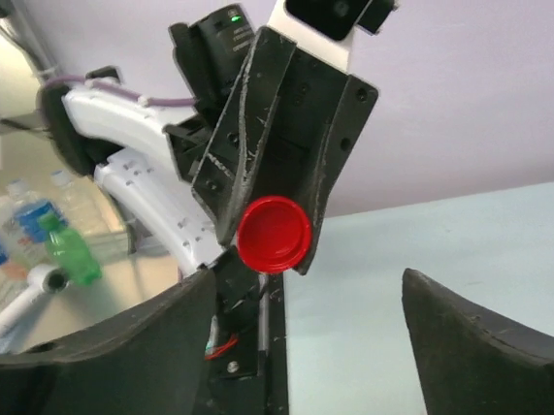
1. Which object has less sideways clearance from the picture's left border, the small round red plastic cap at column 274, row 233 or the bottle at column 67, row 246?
the bottle
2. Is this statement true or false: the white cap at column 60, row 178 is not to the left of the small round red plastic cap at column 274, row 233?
false
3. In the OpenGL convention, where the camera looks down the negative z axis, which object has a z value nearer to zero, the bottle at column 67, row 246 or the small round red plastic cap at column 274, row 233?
the small round red plastic cap
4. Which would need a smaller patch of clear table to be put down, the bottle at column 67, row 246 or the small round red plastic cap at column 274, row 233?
the small round red plastic cap
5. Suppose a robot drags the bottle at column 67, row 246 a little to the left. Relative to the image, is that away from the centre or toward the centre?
away from the centre
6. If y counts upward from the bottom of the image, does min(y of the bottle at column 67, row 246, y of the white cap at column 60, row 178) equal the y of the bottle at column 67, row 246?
yes
